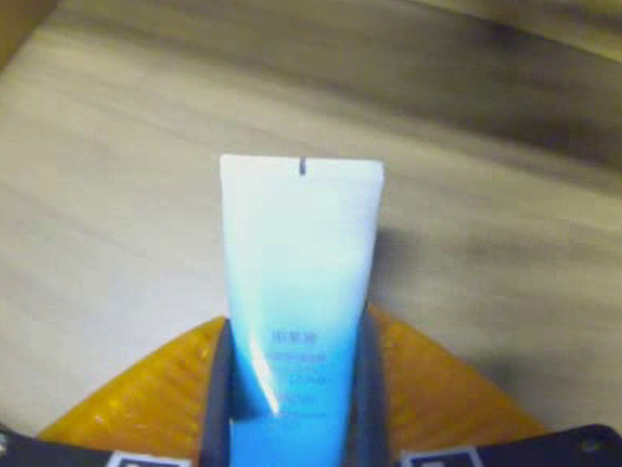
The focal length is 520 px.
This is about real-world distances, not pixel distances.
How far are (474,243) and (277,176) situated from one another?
12.1cm

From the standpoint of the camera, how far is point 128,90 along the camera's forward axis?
9.75 inches

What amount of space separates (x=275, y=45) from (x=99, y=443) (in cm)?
23.2

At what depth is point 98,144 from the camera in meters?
0.24

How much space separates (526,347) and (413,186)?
97mm

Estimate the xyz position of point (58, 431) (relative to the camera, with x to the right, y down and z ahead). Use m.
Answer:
(-0.047, 0.046, 0.086)

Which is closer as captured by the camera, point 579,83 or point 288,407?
point 288,407

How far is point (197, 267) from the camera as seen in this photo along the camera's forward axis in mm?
219

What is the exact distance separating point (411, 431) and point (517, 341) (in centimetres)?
13.7

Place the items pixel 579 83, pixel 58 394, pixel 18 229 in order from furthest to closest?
pixel 579 83, pixel 18 229, pixel 58 394

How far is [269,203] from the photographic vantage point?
0.445 ft

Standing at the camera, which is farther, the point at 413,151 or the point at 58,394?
the point at 413,151

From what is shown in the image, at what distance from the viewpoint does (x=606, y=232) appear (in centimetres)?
22.2

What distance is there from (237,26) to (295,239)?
0.18 metres

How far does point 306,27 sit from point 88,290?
18.7cm

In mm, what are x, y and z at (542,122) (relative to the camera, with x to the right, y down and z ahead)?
(117, -59, 240)

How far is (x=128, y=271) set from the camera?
0.718 ft

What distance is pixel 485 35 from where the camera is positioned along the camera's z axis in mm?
256

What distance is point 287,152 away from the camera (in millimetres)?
236

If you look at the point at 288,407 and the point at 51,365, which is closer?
the point at 288,407

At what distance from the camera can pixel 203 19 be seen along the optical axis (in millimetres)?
260

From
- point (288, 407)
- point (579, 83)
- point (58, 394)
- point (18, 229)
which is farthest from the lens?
point (579, 83)

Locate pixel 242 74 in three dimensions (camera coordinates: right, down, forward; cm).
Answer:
(-3.5, -9.1, 24.9)
